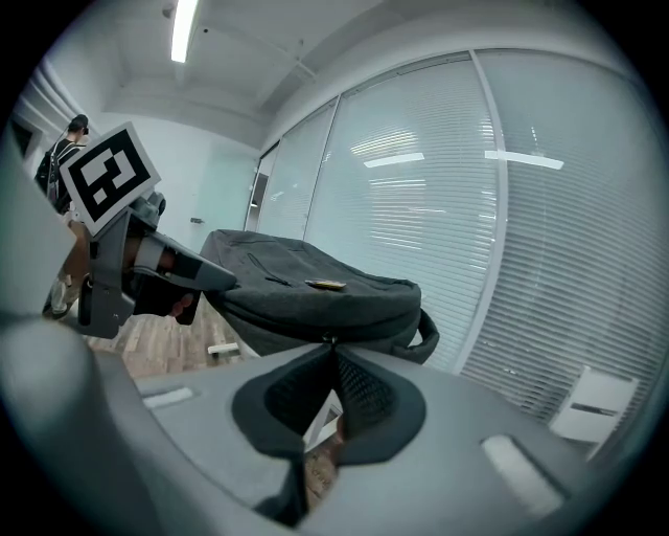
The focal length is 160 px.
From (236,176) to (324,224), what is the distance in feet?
8.034

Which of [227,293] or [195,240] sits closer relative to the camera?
[227,293]

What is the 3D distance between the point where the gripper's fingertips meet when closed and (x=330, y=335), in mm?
15

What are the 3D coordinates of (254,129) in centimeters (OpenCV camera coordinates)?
(-151.9, -258.3, 218.0)

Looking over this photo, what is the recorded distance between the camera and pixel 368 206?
79.5 cm

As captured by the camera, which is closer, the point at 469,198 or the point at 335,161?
the point at 469,198

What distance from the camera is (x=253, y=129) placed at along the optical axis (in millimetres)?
2165

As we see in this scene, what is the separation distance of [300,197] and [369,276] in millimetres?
1128

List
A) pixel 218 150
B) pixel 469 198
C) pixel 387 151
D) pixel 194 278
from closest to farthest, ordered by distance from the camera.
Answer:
pixel 194 278, pixel 469 198, pixel 387 151, pixel 218 150

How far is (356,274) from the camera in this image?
399 millimetres

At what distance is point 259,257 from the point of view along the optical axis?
0.308 metres

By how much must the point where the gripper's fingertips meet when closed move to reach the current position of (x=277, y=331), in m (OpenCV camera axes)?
(-0.043, 0.002, 0.018)

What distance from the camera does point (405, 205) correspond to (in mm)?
661

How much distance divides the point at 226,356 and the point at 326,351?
1.372 meters

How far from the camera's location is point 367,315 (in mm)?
126

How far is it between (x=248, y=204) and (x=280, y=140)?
4.189 ft

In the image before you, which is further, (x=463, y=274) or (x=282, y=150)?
(x=282, y=150)

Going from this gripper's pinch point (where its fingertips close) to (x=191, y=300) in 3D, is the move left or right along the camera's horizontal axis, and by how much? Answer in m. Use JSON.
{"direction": "left", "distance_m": 0.159}

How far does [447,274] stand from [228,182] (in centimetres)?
318.6

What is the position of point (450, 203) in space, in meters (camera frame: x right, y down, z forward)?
(0.459, -0.257, 0.527)

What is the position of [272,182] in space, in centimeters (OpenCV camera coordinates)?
(-80.0, -106.9, 176.5)

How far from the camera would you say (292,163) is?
1.449 m

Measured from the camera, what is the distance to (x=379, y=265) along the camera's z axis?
733 millimetres

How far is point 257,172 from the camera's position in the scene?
2.474 meters

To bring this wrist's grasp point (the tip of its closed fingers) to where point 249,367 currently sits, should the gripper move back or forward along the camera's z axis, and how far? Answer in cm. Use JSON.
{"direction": "back", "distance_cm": 4.1}

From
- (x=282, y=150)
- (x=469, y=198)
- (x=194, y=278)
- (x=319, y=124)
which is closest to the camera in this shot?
(x=194, y=278)

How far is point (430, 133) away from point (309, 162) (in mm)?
974
